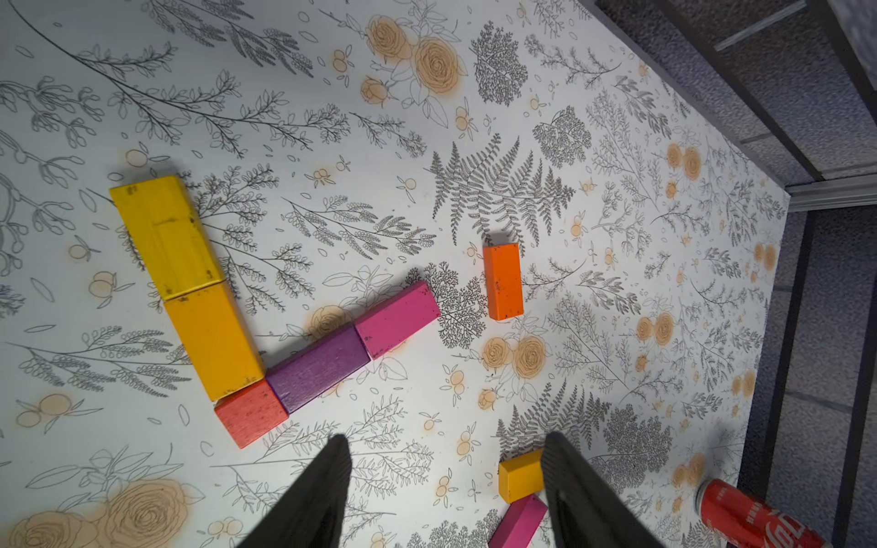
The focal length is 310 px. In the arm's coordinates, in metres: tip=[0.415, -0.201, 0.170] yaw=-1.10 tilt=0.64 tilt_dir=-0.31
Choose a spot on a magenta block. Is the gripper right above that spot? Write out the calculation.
Magenta block: at (395, 318)
Where the gripper would land: (353, 344)
Gap right in the image ≈ 0.030 m
Gap up in the image ≈ 0.015 m
Image right, in the arm's axes = (cos(yaw), sin(yaw)) = (cos(-1.10), sin(-1.10)) = (0.454, -0.891)
Image up, in the arm's axes = (-sin(yaw), cos(yaw)) = (0.891, 0.454)
Move = gap right × image right + gap up × image up = 0.030 × (0.454, -0.891) + 0.015 × (0.891, 0.454) = (0.027, -0.020) m
Target = tip + move = (0.415, -0.201) + (0.027, -0.020) = (0.442, -0.221) m
Distance to move = √(0.027² + (-0.020)²) = 0.034 m
Lined up (within 0.02 m)? 0.034 ≥ 0.02, so no
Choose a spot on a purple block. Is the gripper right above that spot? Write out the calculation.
Purple block: at (318, 367)
Where the gripper would land: (353, 344)
Gap right in the image ≈ -0.023 m
Gap up in the image ≈ -0.012 m
Image right, in the arm's axes = (cos(yaw), sin(yaw)) = (cos(-1.10), sin(-1.10)) = (0.454, -0.891)
Image up, in the arm's axes = (-sin(yaw), cos(yaw)) = (0.891, 0.454)
Move = gap right × image right + gap up × image up = -0.023 × (0.454, -0.891) + (-0.012) × (0.891, 0.454) = (-0.021, 0.015) m
Target = tip + move = (0.415, -0.201) + (-0.021, 0.015) = (0.394, -0.186) m
Distance to move = √((-0.021)² + 0.015²) = 0.026 m
Lined up (within 0.02 m)? 0.026 ≥ 0.02, so no
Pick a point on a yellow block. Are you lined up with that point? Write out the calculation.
Yellow block: at (166, 235)
Where the gripper would land: (353, 344)
Gap right in the image ≈ -0.099 m
Gap up in the image ≈ 0.067 m
Image right, in the arm's axes = (cos(yaw), sin(yaw)) = (cos(-1.10), sin(-1.10)) = (0.454, -0.891)
Image up, in the arm's axes = (-sin(yaw), cos(yaw)) = (0.891, 0.454)
Move = gap right × image right + gap up × image up = -0.099 × (0.454, -0.891) + 0.067 × (0.891, 0.454) = (0.015, 0.119) m
Target = tip + move = (0.415, -0.201) + (0.015, 0.119) = (0.430, -0.082) m
Distance to move = √(0.015² + 0.119²) = 0.120 m
Lined up (within 0.02 m)? 0.120 ≥ 0.02, so no
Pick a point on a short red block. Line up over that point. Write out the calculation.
Short red block: at (250, 413)
Where the gripper would land: (353, 344)
Gap right in the image ≈ -0.062 m
Gap up in the image ≈ -0.034 m
Image right, in the arm's axes = (cos(yaw), sin(yaw)) = (cos(-1.10), sin(-1.10)) = (0.454, -0.891)
Image up, in the arm's axes = (-sin(yaw), cos(yaw)) = (0.891, 0.454)
Move = gap right × image right + gap up × image up = -0.062 × (0.454, -0.891) + (-0.034) × (0.891, 0.454) = (-0.058, 0.040) m
Target = tip + move = (0.415, -0.201) + (-0.058, 0.040) = (0.357, -0.161) m
Distance to move = √((-0.058)² + 0.040²) = 0.070 m
Already lined up (within 0.02 m)? 0.070 ≥ 0.02, so no
